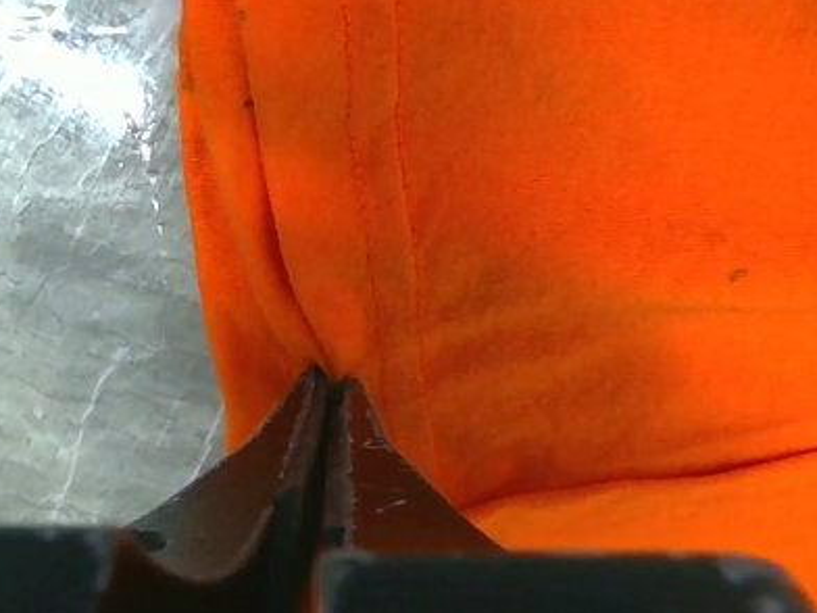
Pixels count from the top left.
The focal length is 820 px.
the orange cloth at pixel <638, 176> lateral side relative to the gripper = right
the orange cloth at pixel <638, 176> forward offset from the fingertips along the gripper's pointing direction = 2 cm
